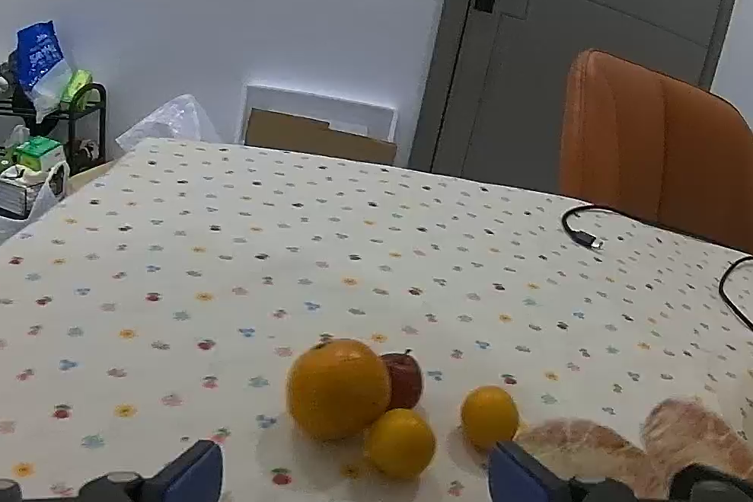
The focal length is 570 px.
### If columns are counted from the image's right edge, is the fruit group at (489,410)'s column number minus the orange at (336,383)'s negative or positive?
Negative.

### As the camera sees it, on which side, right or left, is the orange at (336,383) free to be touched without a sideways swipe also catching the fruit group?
Left.

